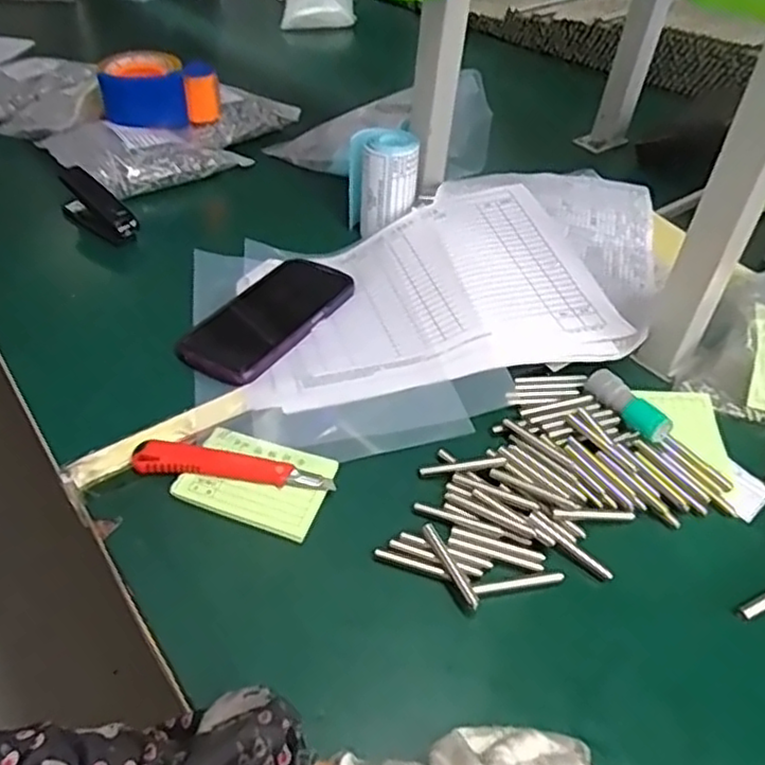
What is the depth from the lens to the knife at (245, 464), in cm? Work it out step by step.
Edge pixels: (131, 462), (330, 480)
Physical span parallel to the image plane: about 13.8 cm
Span in pixels = sqrt((330 - 131)^2 + (480 - 462)^2) = 200 px
Focal length: about 690 px
Depth = focal length * physical span / span in pixels = 690 * 13.8 / 200 = 47.6 cm
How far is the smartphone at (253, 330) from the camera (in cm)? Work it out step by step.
Edge pixels: (202, 373), (328, 266)
Physical span parallel to the image plane: about 14.4 cm
Span in pixels = sqrt((328 - 202)^2 + (373 - 266)^2) = 165 px
Depth = focal length * physical span / span in pixels = 690 * 14.4 / 165 = 60.2 cm
